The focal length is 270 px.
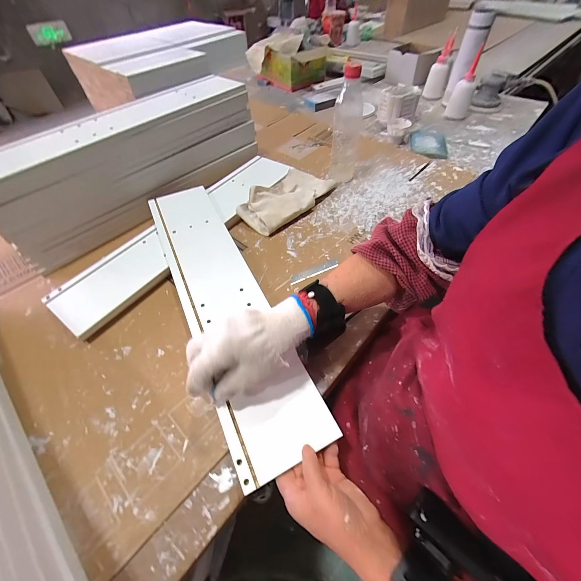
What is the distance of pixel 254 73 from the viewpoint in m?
1.116

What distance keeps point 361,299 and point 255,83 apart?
1221mm

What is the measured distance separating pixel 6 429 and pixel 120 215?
0.396 m

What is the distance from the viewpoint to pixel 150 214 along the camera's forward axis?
1.880 ft

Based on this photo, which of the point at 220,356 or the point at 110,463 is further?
the point at 110,463

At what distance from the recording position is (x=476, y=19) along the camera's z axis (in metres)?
0.755

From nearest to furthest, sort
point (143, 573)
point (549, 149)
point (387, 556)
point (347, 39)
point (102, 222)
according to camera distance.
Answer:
1. point (549, 149)
2. point (387, 556)
3. point (143, 573)
4. point (102, 222)
5. point (347, 39)

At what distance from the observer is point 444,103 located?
91.4cm

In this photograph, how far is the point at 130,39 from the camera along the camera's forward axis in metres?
1.571

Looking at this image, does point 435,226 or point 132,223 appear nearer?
point 435,226

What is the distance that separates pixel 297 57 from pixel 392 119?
50.5cm

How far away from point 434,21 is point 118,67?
6.188 feet

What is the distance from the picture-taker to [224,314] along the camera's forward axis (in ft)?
1.320

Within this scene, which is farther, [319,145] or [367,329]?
[319,145]

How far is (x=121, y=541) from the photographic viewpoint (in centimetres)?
28.0

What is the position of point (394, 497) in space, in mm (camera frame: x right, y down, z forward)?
(113, 225, 294)

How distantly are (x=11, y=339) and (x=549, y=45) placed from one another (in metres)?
2.638

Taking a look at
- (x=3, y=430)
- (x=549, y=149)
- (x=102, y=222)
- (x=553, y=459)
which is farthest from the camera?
(x=102, y=222)

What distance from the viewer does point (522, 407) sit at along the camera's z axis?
0.441 ft

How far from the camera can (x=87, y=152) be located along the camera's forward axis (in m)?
0.456

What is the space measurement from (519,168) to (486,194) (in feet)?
0.105

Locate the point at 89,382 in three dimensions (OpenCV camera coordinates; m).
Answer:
(-0.284, 0.129, 0.382)

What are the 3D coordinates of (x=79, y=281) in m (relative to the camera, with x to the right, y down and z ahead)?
(-0.363, -0.015, 0.465)
